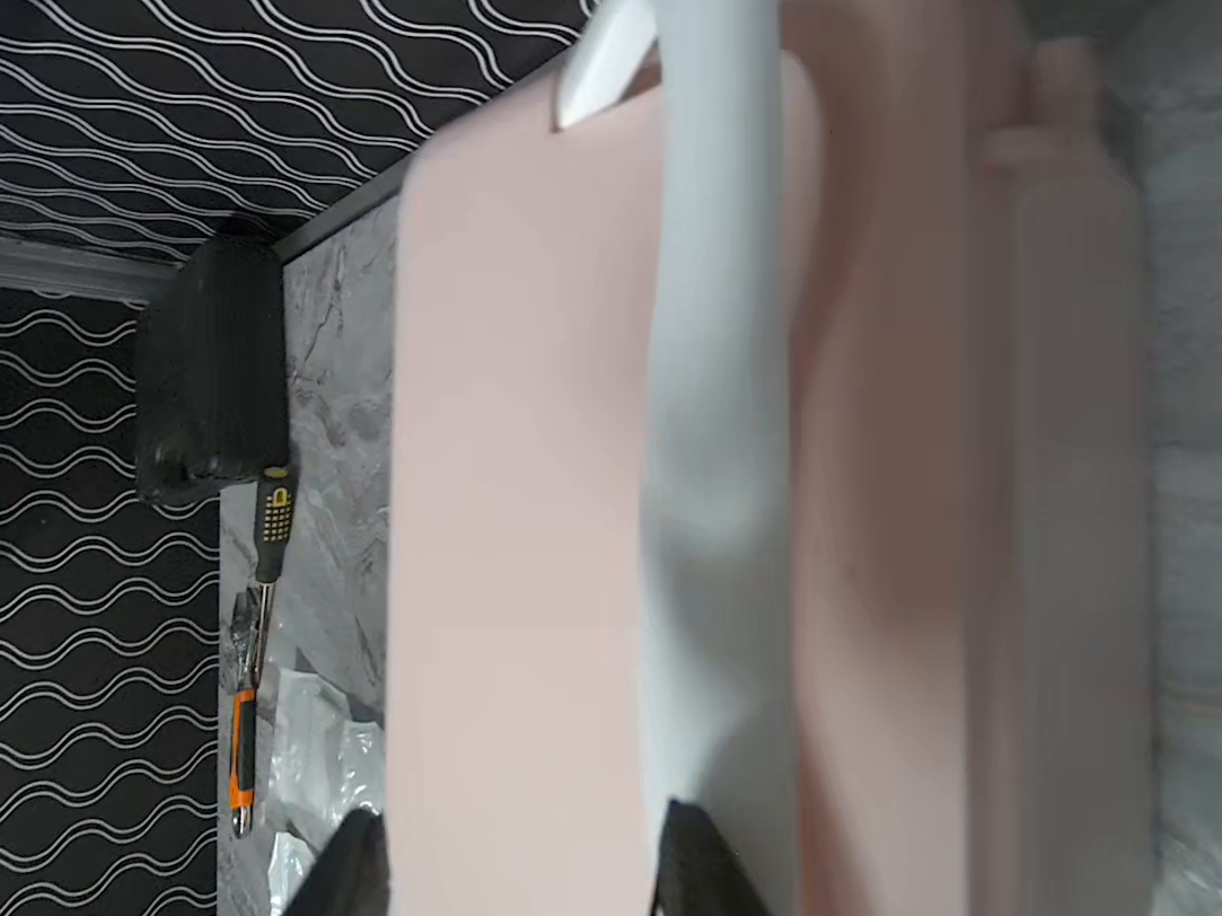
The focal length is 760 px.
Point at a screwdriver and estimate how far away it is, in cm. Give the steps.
Location: (277, 486)
Edges: (230, 806), (276, 466)
Span in the image = √((276 - 230)² + (806 - 466)²) = 343 px
Real span ≈ 28.6 cm
Depth = focal length · real span / span in the image = 760 · 28.6 / 343 = 63.4 cm
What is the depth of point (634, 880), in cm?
13.9
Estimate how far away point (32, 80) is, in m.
0.46
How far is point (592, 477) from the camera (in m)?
0.15
